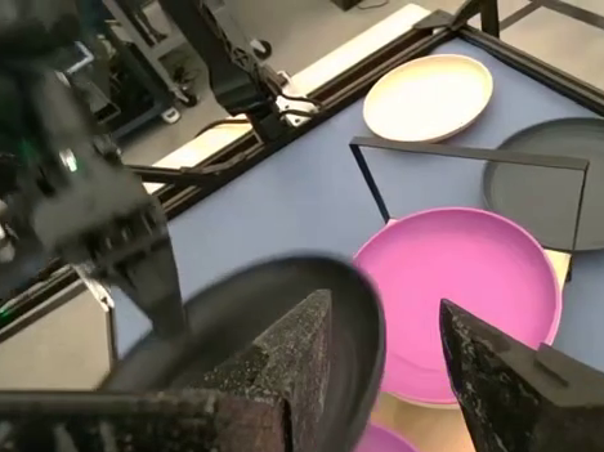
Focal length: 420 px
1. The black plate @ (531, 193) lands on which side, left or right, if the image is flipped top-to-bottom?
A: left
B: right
B: right
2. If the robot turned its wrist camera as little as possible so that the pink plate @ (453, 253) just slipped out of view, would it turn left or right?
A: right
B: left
B: left
